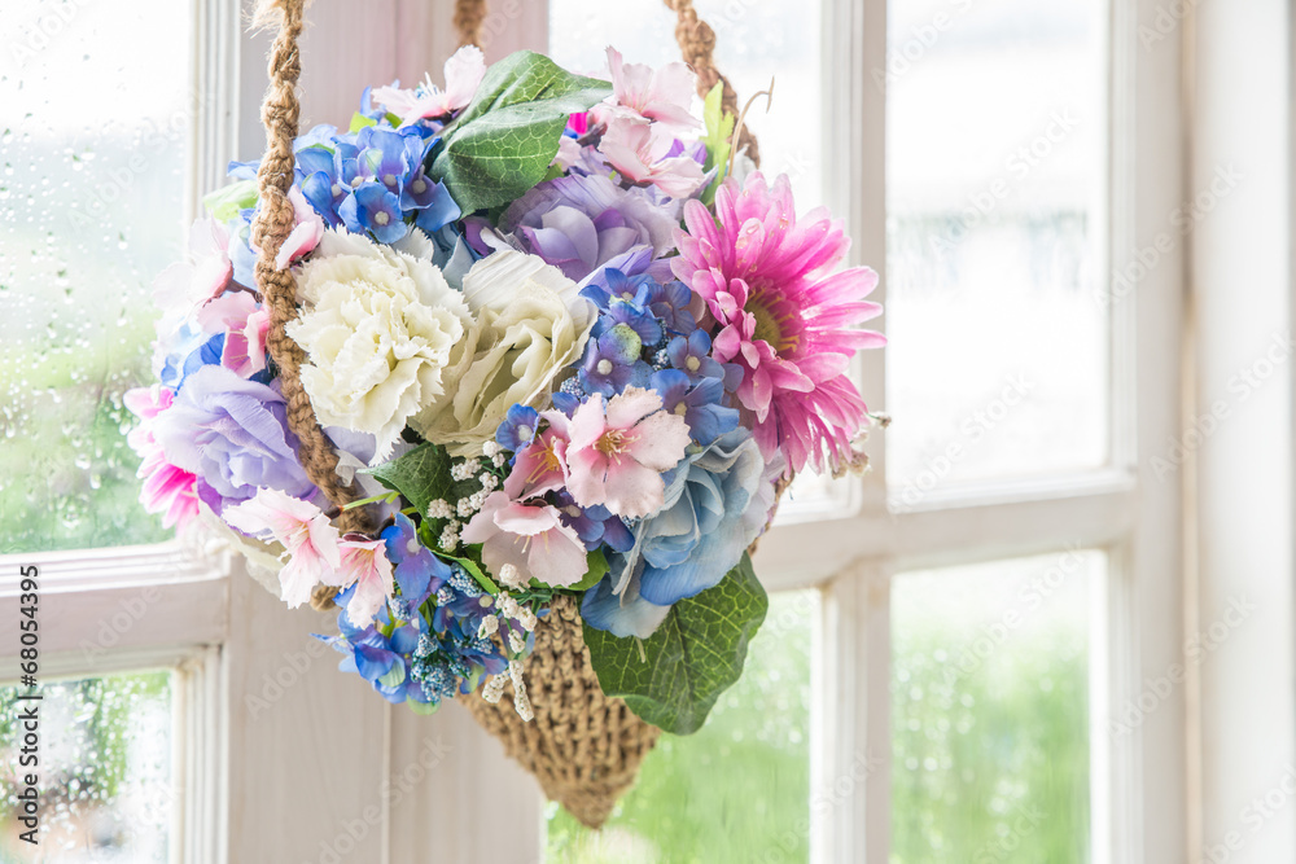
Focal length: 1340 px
The real width of the white carnation flower at (376, 334) is roughly 0.070 metres.
The distance from the camera to the pale pink flower at (783, 314) comes out to 0.464 metres.
In this image, the depth of the blue small flower cluster at (362, 187) is roughly 0.441 metres.
From the viewpoint of this photo, the artificial flower bouquet at (517, 378) is 0.438 metres away.
The width of the artificial flower bouquet at (517, 378) is 0.250 metres.
In real life, the pale pink flower at (783, 314) is about 0.105 metres long.
The picture puts the white carnation flower at (376, 334) at a depth of 0.421 metres.
At full length, the blue small flower cluster at (362, 187) measures close to 0.072 metres.
